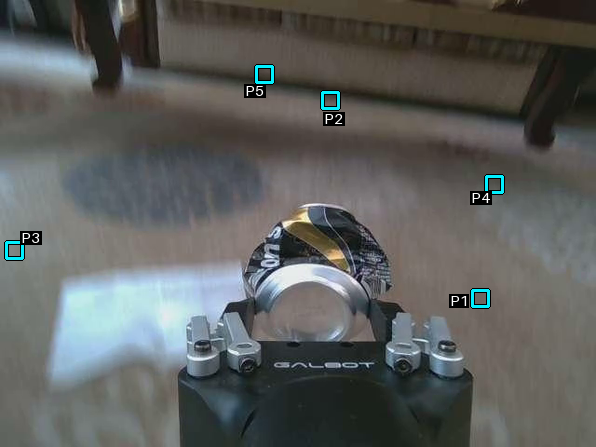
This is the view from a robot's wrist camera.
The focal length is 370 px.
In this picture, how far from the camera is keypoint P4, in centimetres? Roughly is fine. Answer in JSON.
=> {"result_cm": 87}
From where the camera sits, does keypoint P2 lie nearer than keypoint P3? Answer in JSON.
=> {"result": false}
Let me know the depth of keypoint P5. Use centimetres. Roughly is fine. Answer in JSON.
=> {"result_cm": 163}
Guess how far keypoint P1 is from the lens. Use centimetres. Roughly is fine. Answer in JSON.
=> {"result_cm": 47}
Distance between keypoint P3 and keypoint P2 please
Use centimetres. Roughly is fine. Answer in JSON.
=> {"result_cm": 140}
